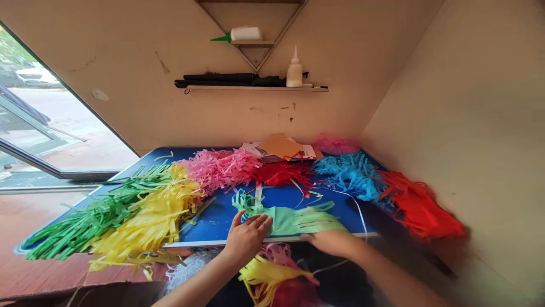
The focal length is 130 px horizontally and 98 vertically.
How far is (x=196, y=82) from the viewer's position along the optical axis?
506mm

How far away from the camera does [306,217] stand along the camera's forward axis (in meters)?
0.36

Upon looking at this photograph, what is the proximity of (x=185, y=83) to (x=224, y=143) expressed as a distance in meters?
0.38

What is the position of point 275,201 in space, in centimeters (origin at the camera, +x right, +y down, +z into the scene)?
(-0.2, 21.6, 45.0)

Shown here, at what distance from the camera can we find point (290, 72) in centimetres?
47.8

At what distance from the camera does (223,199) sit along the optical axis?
47.0cm

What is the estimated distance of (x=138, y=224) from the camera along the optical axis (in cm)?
36.4

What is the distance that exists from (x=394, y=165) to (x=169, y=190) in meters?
0.92

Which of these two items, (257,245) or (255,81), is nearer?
(257,245)

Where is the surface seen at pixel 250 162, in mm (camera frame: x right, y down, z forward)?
(-106, 50, 571)

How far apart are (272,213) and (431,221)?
452 mm

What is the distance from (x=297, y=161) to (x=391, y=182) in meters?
0.37

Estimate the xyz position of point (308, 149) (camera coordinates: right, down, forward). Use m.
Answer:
(0.174, -0.026, 0.719)

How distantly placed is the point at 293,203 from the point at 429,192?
1.553 ft

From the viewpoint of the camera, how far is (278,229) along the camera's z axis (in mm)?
335

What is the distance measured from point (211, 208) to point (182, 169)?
284 mm

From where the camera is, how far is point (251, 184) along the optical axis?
1.763 ft

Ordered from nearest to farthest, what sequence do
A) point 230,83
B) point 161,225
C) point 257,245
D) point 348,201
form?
point 257,245 < point 161,225 < point 348,201 < point 230,83

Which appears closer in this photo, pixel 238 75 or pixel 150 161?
pixel 238 75

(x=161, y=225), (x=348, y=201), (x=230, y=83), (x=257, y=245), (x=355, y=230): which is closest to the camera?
(x=257, y=245)

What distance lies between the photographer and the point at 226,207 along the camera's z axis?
0.45 meters

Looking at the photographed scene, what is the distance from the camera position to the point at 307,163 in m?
0.66

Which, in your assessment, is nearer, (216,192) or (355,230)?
(355,230)
